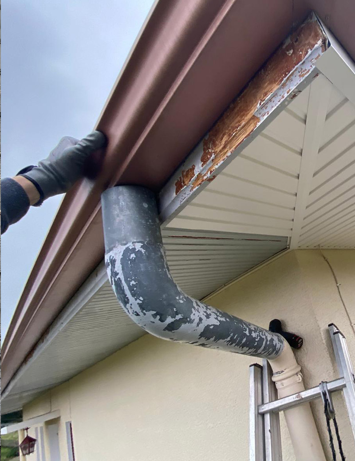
[request] Point (84,220) and point (112,263): which one is nearer to the camera?
[reply] Point (112,263).
[request] How far away from the viewer does the grey zinc downpipe seen at (159,285) sit? A rough figure will do.
[reply] 789 mm.
[request] Is point (54,258) at a shallower depth than the grey work glove?
[reply] No.
[request] What is the depth value of point (218,129)? A rough figure will do.
[reply] 784 mm.
